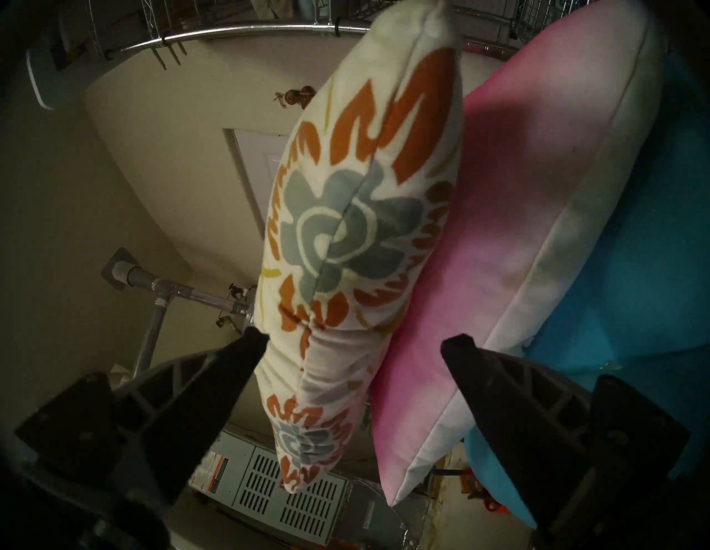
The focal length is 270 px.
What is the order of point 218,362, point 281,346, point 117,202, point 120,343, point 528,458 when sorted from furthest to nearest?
point 120,343 > point 117,202 > point 281,346 > point 218,362 > point 528,458

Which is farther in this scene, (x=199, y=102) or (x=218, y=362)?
(x=199, y=102)

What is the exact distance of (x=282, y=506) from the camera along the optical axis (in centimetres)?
114.9

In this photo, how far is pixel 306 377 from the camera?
0.148m

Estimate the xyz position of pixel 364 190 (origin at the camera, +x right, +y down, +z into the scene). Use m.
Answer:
(0.004, -0.027, 0.089)

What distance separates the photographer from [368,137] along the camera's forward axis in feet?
0.265

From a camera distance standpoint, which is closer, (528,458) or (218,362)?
(528,458)

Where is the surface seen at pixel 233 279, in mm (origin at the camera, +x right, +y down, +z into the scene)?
(-1158, 58, 2546)

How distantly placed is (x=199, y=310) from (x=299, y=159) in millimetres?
2751

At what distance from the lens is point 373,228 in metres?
0.097

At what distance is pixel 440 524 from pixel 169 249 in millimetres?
2903

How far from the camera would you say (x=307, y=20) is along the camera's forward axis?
368 mm

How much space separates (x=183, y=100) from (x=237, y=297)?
1.603 metres

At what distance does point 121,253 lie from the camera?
73.28 inches

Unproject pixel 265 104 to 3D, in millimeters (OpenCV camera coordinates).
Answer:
(-359, -689, 1031)

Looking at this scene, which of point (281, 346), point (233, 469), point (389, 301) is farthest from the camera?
point (233, 469)

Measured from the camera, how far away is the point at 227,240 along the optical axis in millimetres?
2004

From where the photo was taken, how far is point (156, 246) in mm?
2201

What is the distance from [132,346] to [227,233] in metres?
1.441

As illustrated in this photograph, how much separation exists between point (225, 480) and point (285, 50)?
6.278 ft

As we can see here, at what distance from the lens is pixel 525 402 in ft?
0.211

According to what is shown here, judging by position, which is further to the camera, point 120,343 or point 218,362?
point 120,343

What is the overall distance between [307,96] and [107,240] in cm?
186.0
